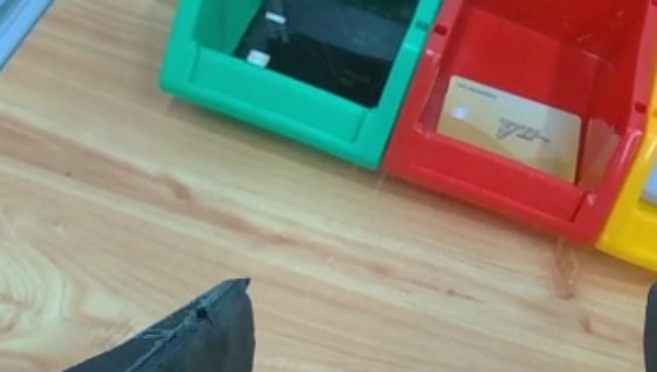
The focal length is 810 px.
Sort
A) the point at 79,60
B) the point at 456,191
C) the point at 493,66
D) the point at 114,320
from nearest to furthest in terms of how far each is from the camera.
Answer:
the point at 114,320 < the point at 456,191 < the point at 79,60 < the point at 493,66

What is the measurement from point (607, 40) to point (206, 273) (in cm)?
29.4

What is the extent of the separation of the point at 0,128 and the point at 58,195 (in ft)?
0.16

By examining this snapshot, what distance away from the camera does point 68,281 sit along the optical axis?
0.40m

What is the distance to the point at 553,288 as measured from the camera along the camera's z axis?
0.43 m

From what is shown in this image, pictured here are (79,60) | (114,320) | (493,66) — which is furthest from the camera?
(493,66)

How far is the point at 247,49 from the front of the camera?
474mm

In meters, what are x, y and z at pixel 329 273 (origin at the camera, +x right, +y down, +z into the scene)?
(0.002, 0.045, 0.417)

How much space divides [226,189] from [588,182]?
0.635 ft

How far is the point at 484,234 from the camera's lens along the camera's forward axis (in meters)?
0.44

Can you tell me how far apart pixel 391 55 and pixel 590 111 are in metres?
0.13

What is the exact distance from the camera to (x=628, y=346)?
415 millimetres

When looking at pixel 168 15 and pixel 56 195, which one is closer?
pixel 56 195

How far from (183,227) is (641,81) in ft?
0.82

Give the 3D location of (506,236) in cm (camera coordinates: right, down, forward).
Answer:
(10.0, 2.8, 44.3)

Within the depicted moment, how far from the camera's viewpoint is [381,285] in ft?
1.37

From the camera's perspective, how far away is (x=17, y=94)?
1.479 ft

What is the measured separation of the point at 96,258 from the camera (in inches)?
16.02

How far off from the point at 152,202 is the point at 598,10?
0.969 ft

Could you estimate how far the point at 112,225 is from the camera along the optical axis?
0.42 metres

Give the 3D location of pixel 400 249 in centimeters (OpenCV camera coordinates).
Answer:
(3.9, 3.4, 43.0)

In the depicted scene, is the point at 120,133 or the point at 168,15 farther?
the point at 168,15
